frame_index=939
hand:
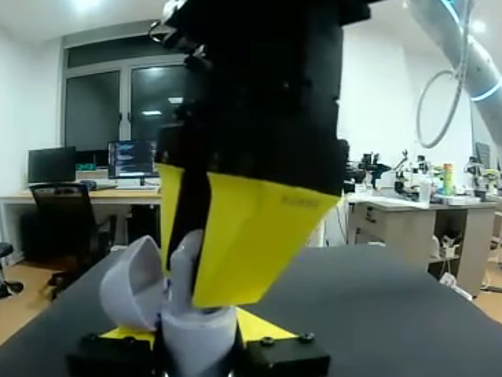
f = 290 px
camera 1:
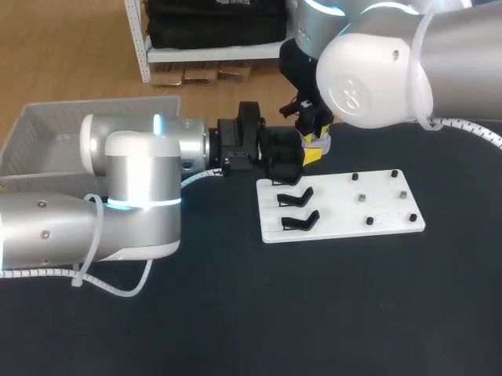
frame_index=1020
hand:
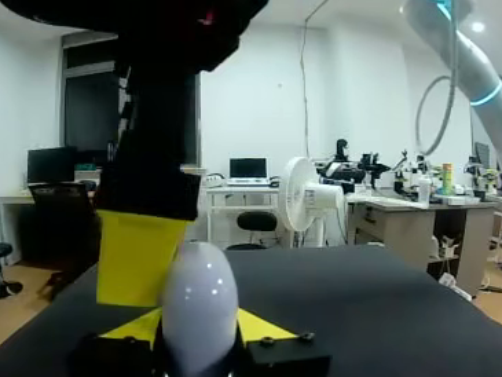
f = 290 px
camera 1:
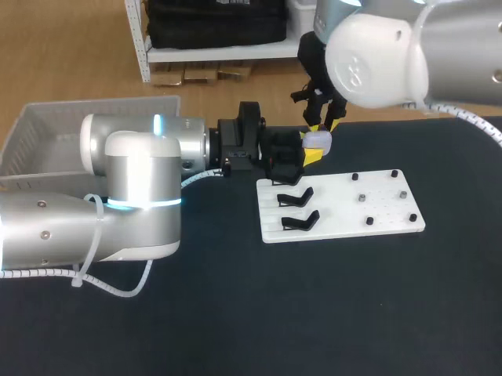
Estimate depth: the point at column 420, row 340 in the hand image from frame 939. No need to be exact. About 0.3 m
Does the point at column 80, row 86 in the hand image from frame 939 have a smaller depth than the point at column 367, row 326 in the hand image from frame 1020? No
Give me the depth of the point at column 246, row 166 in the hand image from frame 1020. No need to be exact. About 2.7 m
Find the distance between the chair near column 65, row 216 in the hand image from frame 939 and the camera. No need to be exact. About 1.6 m
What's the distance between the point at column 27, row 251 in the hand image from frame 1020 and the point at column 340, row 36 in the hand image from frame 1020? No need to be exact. About 3.9 m
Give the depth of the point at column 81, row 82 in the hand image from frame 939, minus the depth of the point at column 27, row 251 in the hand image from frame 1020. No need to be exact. 0.5 m
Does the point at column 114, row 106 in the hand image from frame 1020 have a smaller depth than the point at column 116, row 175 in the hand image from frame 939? No
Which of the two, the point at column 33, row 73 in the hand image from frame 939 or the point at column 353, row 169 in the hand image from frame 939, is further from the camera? The point at column 33, row 73 in the hand image from frame 939
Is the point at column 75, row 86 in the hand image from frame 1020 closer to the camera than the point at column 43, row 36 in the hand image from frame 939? No
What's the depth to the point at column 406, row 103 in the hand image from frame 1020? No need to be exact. About 2.7 m
